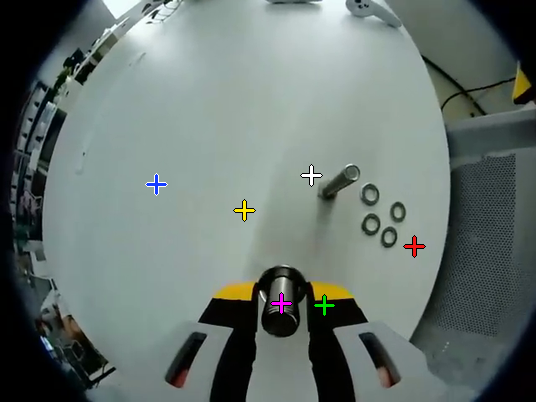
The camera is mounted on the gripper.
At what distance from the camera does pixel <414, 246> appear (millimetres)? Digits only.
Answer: 140
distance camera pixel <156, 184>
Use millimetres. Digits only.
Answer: 154
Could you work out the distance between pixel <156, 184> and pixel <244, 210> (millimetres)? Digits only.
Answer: 104
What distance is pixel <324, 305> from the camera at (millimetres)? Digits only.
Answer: 74
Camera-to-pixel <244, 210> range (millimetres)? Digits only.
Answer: 148
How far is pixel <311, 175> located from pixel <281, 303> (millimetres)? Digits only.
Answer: 105
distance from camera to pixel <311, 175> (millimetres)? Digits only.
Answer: 149
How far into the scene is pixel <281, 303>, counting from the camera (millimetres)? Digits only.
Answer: 83
